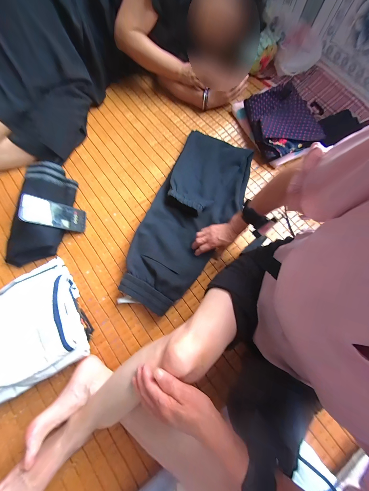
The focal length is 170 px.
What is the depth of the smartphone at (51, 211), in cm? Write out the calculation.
Edge pixels: (18, 206), (86, 223)
Real span parallel to the image plane ≈ 21.2 cm
Span in pixels = √((86 − 18)² + (223 − 206)²) = 70 px
Distance from the camera = focal length × real span / span in pixels = 170 × 21.2 / 70 = 51.5 cm
